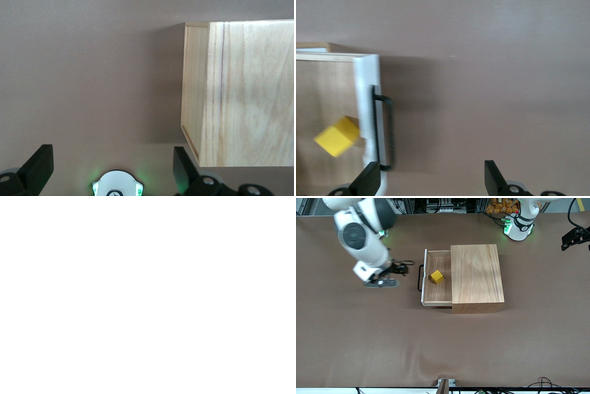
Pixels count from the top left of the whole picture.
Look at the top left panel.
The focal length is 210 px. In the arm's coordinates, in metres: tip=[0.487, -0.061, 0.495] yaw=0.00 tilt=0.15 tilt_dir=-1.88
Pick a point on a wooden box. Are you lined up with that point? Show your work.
Wooden box: at (241, 94)
Where the gripper would land: (130, 64)
Gap right in the image: about 0.249 m
Gap up in the image: about -0.037 m
Image right, in the arm's axes = (cos(yaw), sin(yaw)) = (cos(0.00), sin(0.00)) = (1.000, 0.000)
Image up, in the arm's axes = (-sin(yaw), cos(yaw)) = (0.000, 1.000)
Move = gap right * image right + gap up * image up = 0.249 * (1.000, 0.000) + (-0.037) * (0.000, 1.000) = (0.249, -0.037) m
Target = tip + move = (0.487, -0.061) + (0.249, -0.037) = (0.736, -0.098) m
Distance to move = sqrt(0.249^2 + (-0.037)^2) = 0.252 m
Lined up (within 0.02 m)? 0.252 >= 0.02, so no
